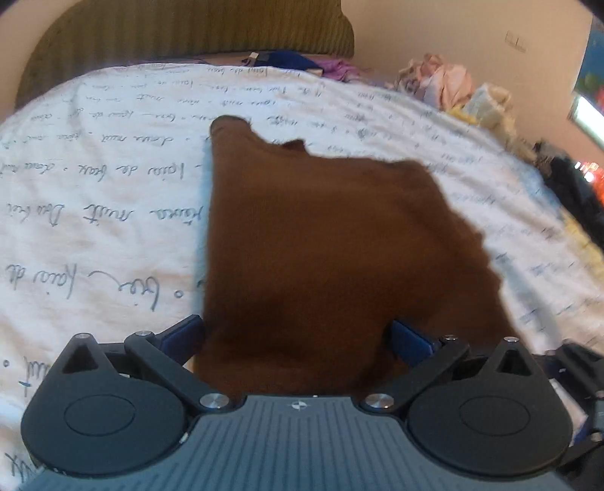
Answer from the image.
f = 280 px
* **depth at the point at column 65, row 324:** 11.7cm
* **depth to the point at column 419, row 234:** 17.8cm
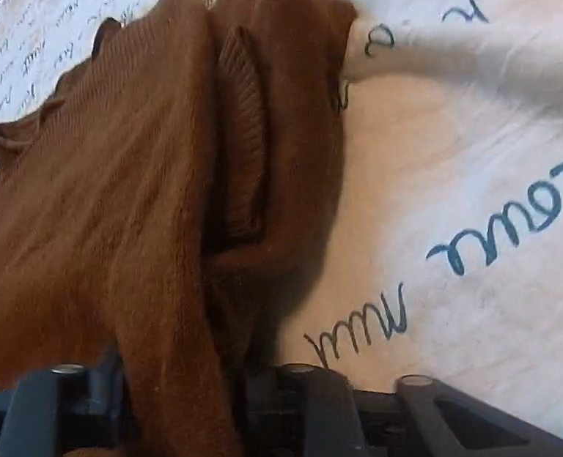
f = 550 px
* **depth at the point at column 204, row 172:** 12.3cm
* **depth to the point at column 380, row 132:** 13.8cm
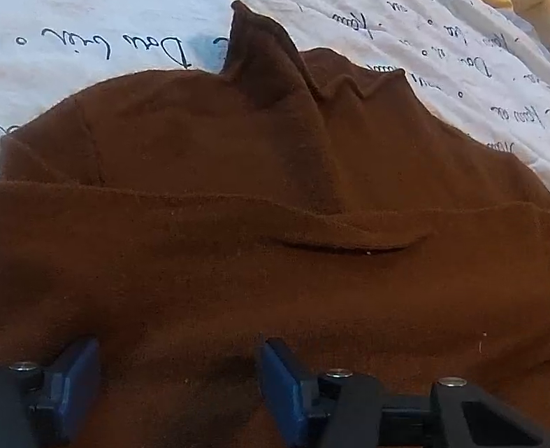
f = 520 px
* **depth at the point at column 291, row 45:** 27.4cm
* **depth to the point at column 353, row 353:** 19.7cm
